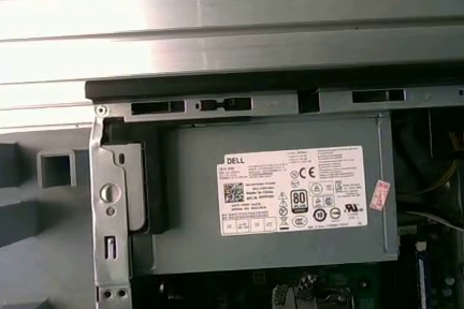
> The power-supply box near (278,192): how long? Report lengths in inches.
approximately 4.6 inches
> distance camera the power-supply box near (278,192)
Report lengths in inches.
approximately 8.8 inches
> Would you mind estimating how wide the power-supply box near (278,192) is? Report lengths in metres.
approximately 0.077 metres
